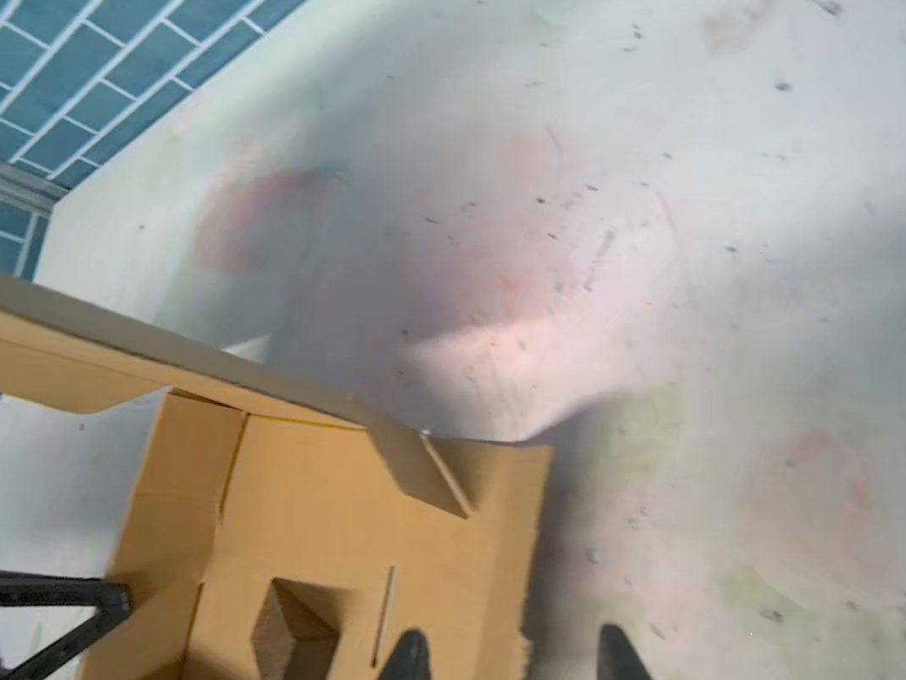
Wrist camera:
Q1. Relative to the gripper in the camera image, which side does the small dark brown block at (293, 638) leave unoccupied, left or right?
A1. right

Q2. Would a small pan to the right move the small dark brown block at (293, 638) closer to the edge of the picture?
A2. yes

Q3. Cutting the print down the middle and keeping only the right piece, would you still have most of the box at (315, 529)?
A3. no

